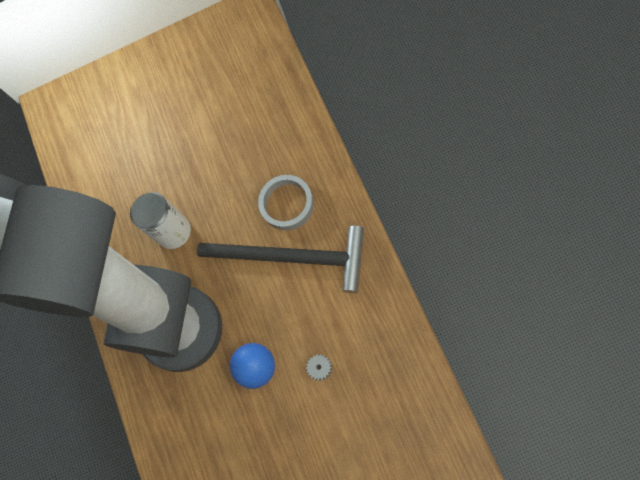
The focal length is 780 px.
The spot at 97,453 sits 6.6 ft from the camera.
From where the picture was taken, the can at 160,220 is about 4.1 ft away.
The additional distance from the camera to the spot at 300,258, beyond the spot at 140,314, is 0.8 ft.
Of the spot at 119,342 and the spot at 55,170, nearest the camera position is the spot at 119,342.
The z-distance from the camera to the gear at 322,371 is 4.1 ft.
